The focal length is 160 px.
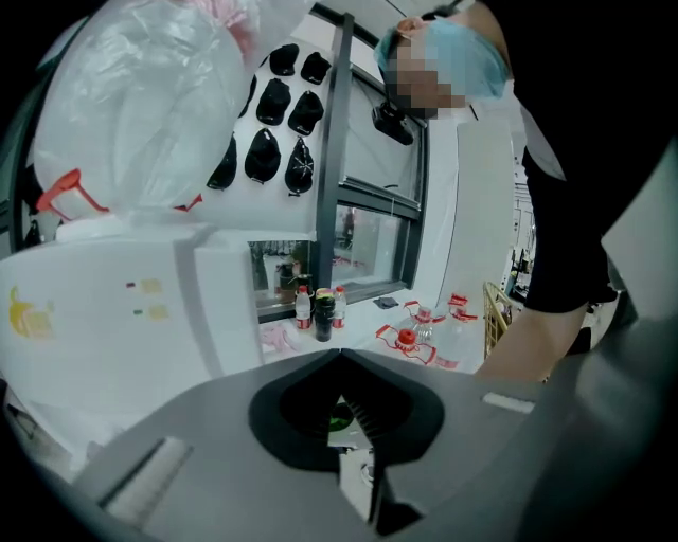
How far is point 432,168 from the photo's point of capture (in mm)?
1063

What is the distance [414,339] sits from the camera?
0.526m

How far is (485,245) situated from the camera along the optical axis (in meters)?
0.821

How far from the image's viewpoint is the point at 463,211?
3.047 feet

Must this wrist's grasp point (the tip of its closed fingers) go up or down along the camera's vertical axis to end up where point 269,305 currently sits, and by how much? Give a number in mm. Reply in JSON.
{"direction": "down", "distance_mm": 141}

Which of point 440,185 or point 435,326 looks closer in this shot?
point 435,326

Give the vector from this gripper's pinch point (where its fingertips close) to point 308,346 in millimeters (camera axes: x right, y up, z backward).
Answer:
(-129, -265, -491)

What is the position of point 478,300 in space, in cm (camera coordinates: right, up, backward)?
(94.6, -21.7, -86.6)

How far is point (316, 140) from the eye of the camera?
25.46 inches

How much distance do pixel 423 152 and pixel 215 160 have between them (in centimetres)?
140.8

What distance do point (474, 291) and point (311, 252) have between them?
3.584 ft

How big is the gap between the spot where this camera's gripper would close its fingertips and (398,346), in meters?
0.533

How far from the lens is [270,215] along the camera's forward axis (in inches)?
26.03

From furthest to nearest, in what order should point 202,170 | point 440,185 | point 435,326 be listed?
1. point 440,185
2. point 435,326
3. point 202,170

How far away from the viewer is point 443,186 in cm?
101.9

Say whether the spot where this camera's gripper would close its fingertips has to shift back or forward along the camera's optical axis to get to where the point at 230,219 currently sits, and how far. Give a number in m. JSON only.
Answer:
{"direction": "forward", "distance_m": 0.460}

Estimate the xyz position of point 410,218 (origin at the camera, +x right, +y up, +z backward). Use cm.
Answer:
(57.0, 39.5, -117.2)

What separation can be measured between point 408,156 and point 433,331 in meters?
1.199

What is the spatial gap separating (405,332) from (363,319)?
0.310 meters

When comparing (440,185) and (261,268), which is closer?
(261,268)

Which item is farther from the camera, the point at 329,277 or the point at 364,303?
the point at 364,303

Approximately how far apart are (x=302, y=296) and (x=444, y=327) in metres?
0.719

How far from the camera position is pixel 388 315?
2.820ft

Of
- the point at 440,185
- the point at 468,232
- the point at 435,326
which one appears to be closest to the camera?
the point at 435,326

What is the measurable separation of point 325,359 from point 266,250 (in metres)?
0.766

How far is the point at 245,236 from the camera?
0.625 meters

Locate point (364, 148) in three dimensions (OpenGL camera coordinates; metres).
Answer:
(0.148, 0.676, -0.769)
